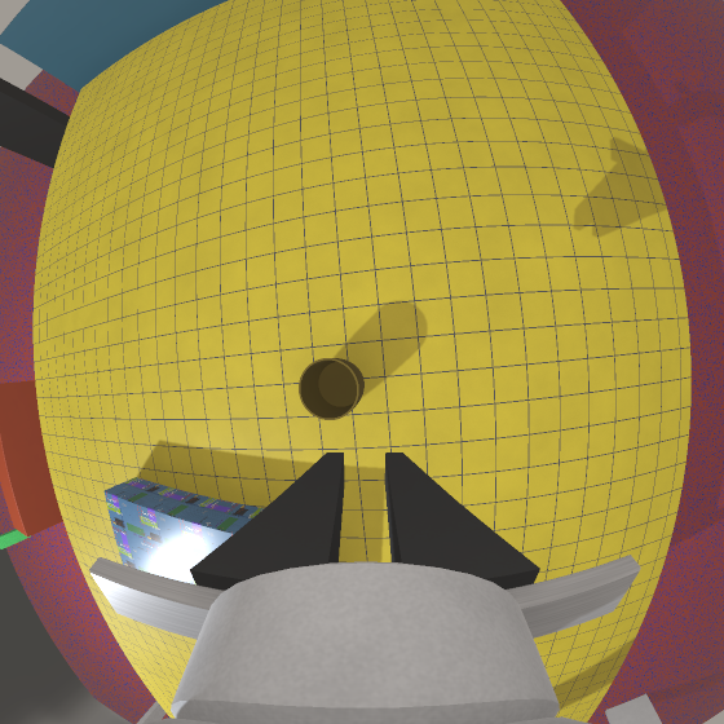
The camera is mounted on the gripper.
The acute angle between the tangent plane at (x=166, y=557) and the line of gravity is 90°.
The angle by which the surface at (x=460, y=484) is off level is 0°.
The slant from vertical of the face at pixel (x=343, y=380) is 90°.
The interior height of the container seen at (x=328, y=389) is 3.5 cm.
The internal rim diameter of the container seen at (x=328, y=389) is 3.9 cm.
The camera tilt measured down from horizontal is 80°.
